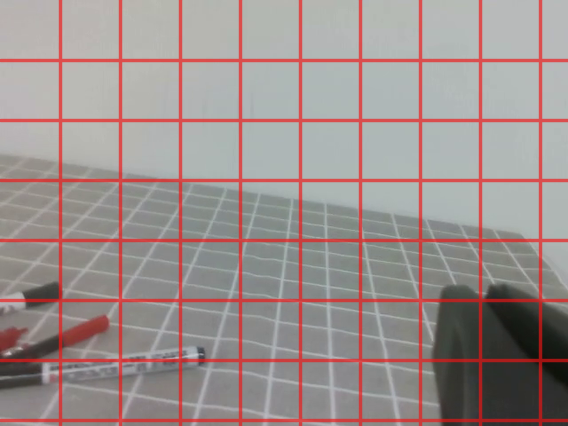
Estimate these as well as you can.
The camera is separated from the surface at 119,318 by 0.461 metres.
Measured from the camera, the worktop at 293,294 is 0.530 metres away.
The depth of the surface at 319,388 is 0.410 metres.
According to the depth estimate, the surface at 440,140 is 0.713 metres from the camera.
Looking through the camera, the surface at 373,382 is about 0.424 metres away.
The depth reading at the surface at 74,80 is 0.730 metres.
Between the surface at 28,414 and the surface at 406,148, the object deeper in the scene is the surface at 406,148.
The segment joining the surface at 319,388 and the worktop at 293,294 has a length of 0.133 metres.
